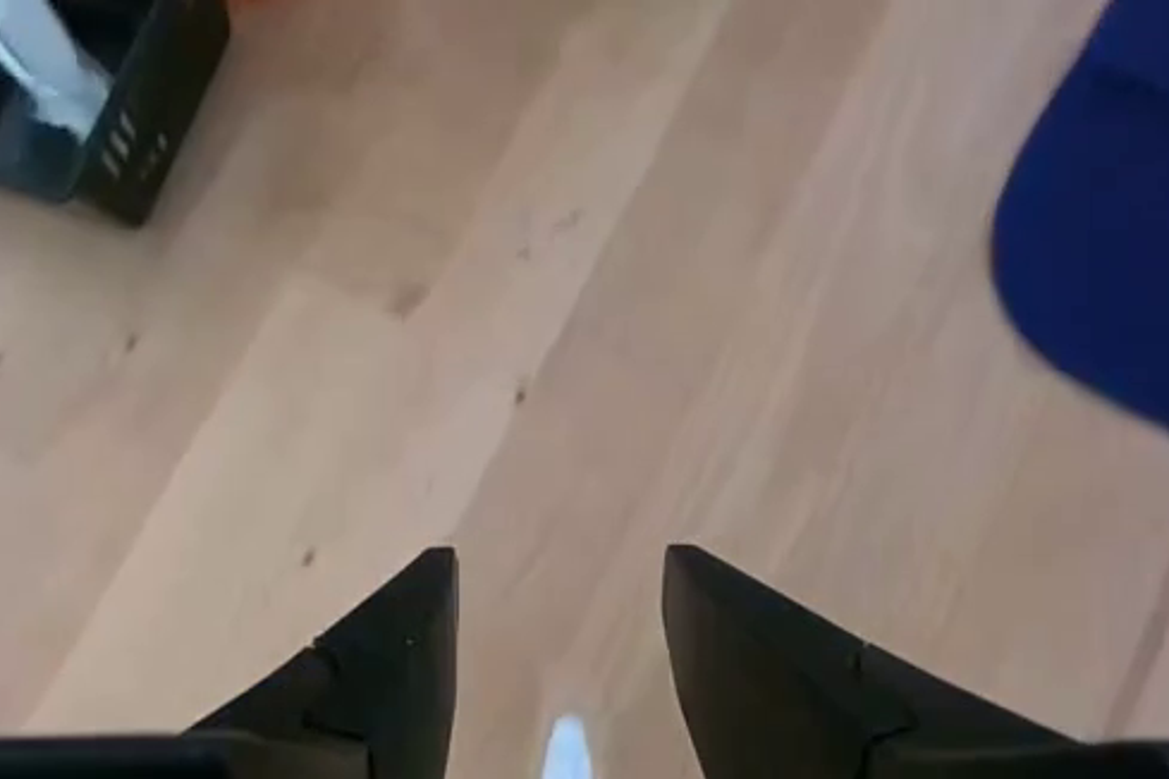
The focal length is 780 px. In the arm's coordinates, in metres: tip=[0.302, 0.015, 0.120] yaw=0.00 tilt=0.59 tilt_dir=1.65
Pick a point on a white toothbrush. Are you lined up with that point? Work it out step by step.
White toothbrush: at (565, 765)
Spot straight below the gripper: (543, 600)
Offset right in the picture ≈ 0.005 m
Offset up in the picture ≈ -0.047 m
Picture right, in the arm's axes = (cos(yaw), sin(yaw)) = (cos(0.00), sin(0.00)) = (1.000, 0.000)
Picture up, in the arm's axes = (-sin(yaw), cos(yaw)) = (0.000, 1.000)
Move = offset right × picture right + offset up × picture up = 0.005 × (1.000, 0.000) + (-0.047) × (0.000, 1.000) = (0.005, -0.047) m
Target = tip + move = (0.302, 0.015) + (0.005, -0.047) = (0.307, -0.032) m
Length of the move = √(0.005² + (-0.047)²) = 0.047 m
Lined up (within 0.02 m)? 0.047 ≥ 0.02, so no
